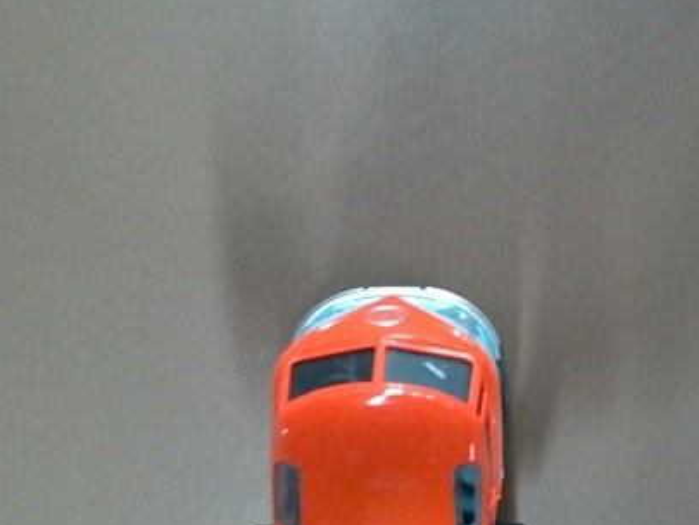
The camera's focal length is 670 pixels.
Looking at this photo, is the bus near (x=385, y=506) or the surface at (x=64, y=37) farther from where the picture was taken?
the surface at (x=64, y=37)
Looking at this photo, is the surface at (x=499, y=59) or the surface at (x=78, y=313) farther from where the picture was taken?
the surface at (x=78, y=313)
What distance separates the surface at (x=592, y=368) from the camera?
158 millimeters
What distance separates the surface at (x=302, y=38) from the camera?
159 millimeters
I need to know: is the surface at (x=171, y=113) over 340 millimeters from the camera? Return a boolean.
false
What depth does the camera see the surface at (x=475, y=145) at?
156 millimeters
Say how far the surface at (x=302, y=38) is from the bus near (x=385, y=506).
105 millimeters
